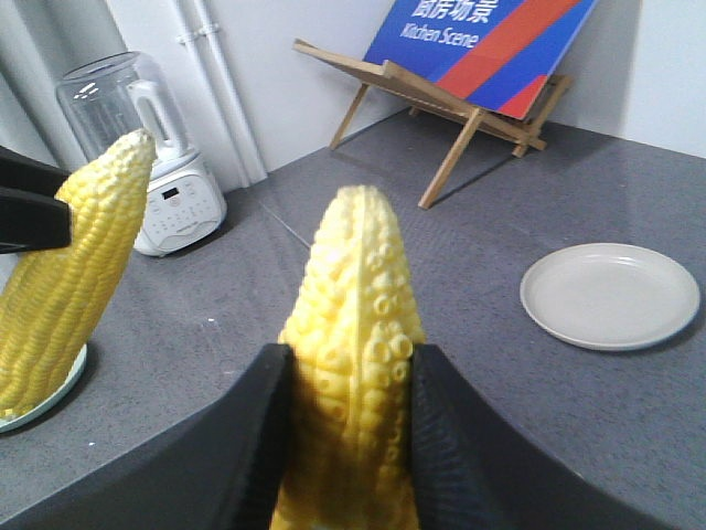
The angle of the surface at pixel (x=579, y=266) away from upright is 68°.
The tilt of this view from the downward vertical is 56°.
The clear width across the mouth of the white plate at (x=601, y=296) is 7 inches.
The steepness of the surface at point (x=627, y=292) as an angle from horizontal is 3°.
